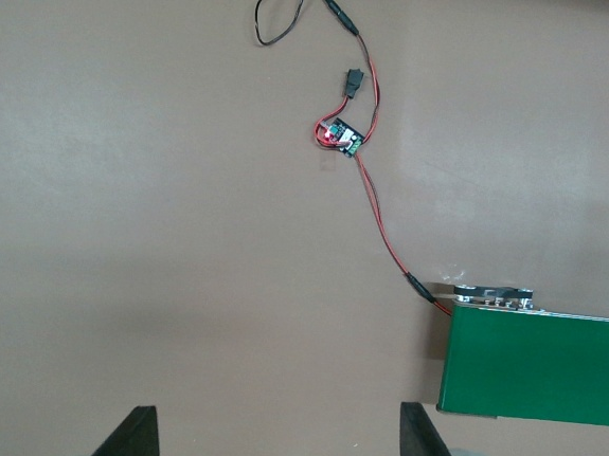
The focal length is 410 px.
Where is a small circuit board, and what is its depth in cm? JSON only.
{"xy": [340, 132], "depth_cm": 57.4}
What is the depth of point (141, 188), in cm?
58.9
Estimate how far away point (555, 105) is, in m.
0.585
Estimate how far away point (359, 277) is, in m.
0.610
